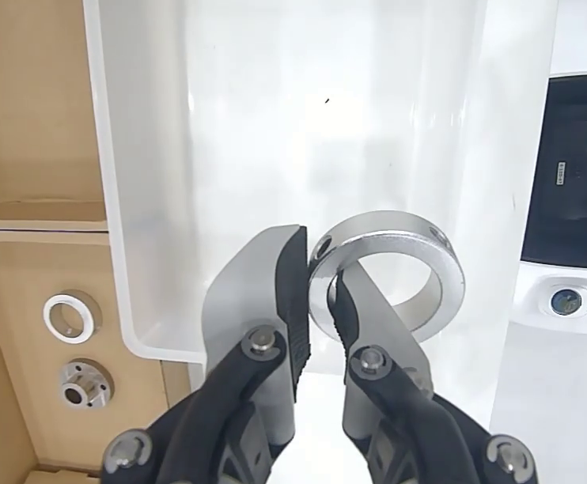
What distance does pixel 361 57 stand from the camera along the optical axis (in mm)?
270

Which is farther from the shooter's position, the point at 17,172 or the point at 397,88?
the point at 17,172

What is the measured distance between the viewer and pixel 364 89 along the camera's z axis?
0.274m

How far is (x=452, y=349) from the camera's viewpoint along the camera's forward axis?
31.5 cm

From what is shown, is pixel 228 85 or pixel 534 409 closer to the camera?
pixel 228 85

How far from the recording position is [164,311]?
272 millimetres

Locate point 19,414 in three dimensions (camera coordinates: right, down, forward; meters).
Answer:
(-0.303, 0.189, 0.409)

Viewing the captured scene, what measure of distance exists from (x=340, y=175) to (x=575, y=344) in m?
1.032

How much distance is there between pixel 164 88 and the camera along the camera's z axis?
0.291m

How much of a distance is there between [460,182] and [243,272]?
9.11 inches

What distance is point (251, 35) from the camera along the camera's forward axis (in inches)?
10.89

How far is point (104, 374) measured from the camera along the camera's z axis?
369mm

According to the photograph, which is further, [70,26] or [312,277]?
[70,26]

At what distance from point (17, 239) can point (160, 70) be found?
0.159 m

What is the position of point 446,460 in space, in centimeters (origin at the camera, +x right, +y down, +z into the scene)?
(2.8, 4.0, 6.5)

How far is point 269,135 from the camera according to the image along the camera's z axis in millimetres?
292

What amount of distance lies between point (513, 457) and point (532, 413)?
4.132 ft

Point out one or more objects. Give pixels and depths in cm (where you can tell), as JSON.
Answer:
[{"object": "silver metal ring", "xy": [414, 263]}, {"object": "white ring", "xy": [72, 315]}, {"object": "clear plastic tray", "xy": [332, 39]}, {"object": "metal flange", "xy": [82, 385], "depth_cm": 36.4}]
